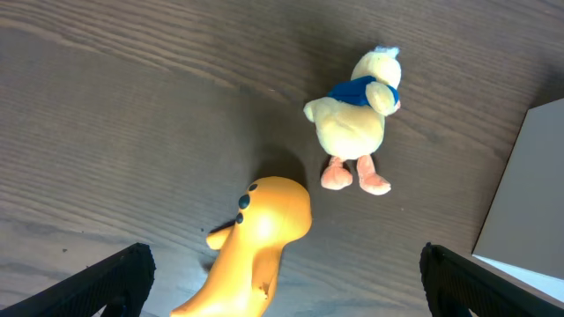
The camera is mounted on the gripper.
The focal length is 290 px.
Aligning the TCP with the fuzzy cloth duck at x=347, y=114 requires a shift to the right.
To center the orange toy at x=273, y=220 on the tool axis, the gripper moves 0.9 cm to the left and 8.0 cm down.
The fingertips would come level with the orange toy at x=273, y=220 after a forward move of 12.2 cm.
